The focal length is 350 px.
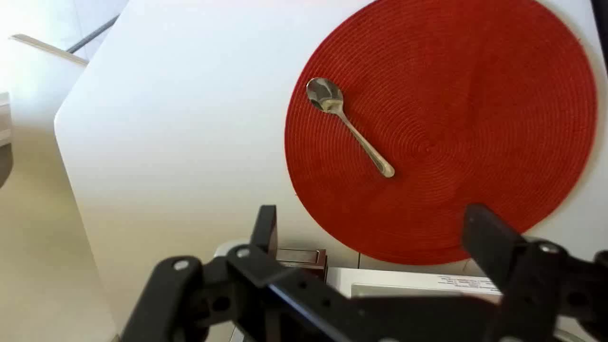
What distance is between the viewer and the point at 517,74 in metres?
0.40

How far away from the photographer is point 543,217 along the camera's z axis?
463mm

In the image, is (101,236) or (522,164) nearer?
(522,164)

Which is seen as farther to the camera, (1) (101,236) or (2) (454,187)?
(1) (101,236)

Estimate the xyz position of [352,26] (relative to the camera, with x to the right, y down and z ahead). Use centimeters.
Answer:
(5.3, -16.7, 39.9)

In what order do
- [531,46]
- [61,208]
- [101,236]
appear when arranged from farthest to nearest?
[61,208]
[101,236]
[531,46]

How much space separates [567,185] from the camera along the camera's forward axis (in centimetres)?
44.2

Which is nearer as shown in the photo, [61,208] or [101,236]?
[101,236]

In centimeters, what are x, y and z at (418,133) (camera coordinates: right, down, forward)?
(14.1, -5.0, 43.8)

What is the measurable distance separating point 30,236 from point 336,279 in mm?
701

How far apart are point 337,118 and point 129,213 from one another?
1.183ft

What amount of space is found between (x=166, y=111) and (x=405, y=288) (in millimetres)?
401

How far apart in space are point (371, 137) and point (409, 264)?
0.21 m

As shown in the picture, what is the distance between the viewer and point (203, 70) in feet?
1.45

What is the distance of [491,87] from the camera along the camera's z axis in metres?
0.41

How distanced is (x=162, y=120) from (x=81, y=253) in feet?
1.55

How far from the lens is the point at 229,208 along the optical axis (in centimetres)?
52.0

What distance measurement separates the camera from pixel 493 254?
13.5cm

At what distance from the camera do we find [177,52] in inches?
17.21

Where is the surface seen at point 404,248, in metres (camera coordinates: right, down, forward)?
(0.145, 0.110, 0.508)

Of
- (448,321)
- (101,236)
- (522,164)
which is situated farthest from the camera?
(101,236)

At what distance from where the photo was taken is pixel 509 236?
0.13m

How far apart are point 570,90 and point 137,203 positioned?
0.60m
